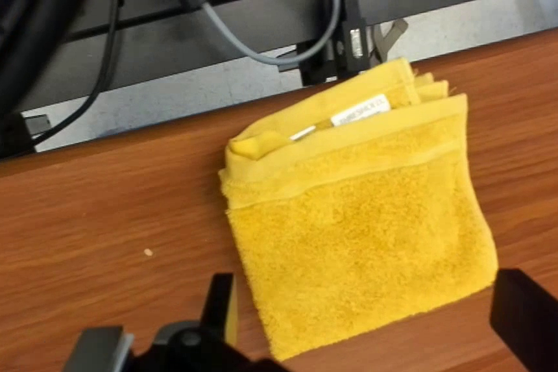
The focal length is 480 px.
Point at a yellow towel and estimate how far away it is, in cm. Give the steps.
Pixel: (364, 240)
Edges: (235, 244), (469, 167)
Size in the image = sqrt((469 - 235)^2 + (244 - 167)^2) = 246 px
True size ≈ 18.3 cm
Distance from the camera = focal length * true size / size in the image = 480 * 18.3 / 246 = 35.7 cm
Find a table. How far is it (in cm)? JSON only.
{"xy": [38, 272], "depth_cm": 31.8}
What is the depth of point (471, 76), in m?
0.346
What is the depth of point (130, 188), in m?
0.315
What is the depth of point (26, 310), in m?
0.324
